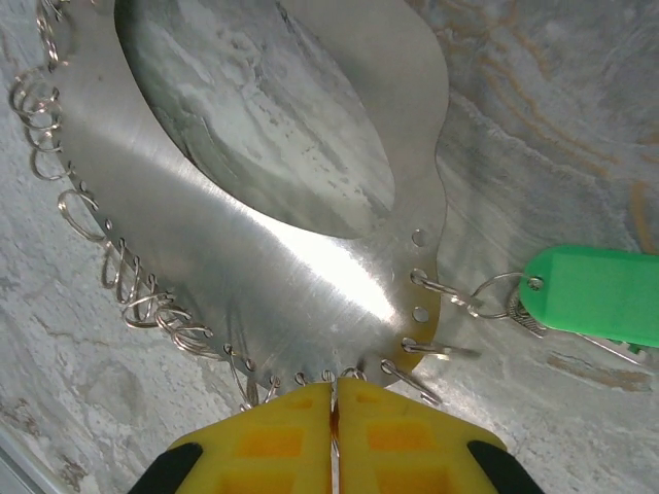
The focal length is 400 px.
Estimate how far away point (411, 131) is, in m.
0.113
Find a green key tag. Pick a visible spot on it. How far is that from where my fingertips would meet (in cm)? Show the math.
Where the fingertips would meet: at (335, 399), depth ≈ 9.3 cm
Green key tag: at (587, 290), depth ≈ 9.9 cm
Ahead = object depth − fingertip depth = 9.9 − 9.3 = 0.6 cm
Right of the fingertips ≈ 6.3 cm
Down from the fingertips ≈ -2.5 cm
Distance = √(ahead² + right² + down²) = √(0.6² + 6.3² + (-2.5)²) = 6.8 cm
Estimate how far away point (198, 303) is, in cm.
14.9
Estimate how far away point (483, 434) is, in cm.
6.5
